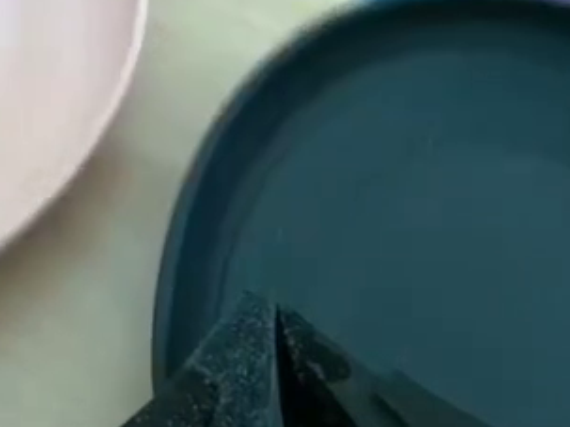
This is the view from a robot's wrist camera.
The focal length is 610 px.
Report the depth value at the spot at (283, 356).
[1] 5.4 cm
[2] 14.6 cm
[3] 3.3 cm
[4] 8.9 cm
4
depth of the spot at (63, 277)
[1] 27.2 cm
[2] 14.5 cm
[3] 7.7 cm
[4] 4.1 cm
2
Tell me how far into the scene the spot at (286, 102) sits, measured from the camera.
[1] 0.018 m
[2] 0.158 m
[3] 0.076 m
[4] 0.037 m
2
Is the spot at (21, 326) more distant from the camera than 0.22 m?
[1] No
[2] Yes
1
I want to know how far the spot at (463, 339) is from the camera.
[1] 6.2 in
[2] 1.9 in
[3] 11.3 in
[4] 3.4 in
1
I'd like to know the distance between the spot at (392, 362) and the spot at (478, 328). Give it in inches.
1.0 in
